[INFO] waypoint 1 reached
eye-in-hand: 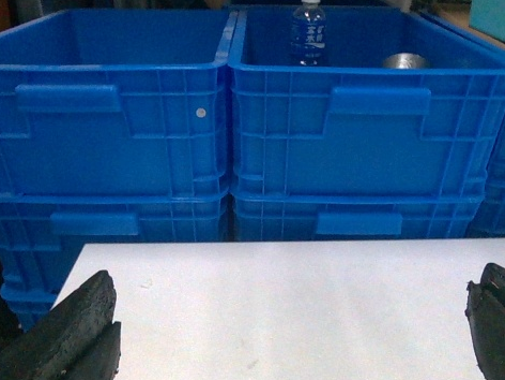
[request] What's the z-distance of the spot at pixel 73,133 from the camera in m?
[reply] about 0.465 m
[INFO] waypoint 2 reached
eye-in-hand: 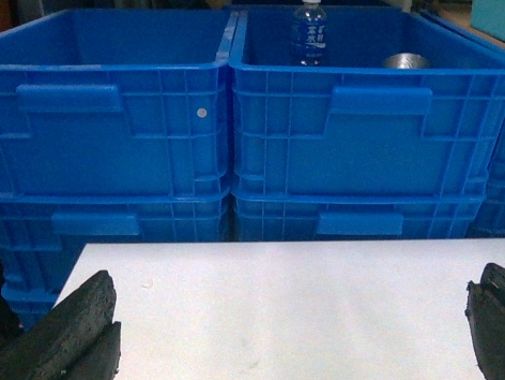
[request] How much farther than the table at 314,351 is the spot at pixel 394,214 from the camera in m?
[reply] about 0.128 m
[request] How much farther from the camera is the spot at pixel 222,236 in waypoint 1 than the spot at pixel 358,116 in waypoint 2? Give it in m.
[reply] 0.087 m
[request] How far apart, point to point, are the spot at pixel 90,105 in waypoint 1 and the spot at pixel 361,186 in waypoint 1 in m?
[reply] about 0.311 m
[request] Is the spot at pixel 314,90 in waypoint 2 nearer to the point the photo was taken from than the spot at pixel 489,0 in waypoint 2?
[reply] yes
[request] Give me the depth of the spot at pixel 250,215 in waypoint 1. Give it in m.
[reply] about 0.532 m
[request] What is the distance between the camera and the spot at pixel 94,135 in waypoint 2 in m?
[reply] about 0.466 m
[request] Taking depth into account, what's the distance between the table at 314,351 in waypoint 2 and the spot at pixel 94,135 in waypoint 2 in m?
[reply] about 0.312 m
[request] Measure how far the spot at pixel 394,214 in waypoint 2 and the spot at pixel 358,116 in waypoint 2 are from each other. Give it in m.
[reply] about 0.135 m
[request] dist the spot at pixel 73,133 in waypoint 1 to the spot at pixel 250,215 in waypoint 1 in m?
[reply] about 0.219 m
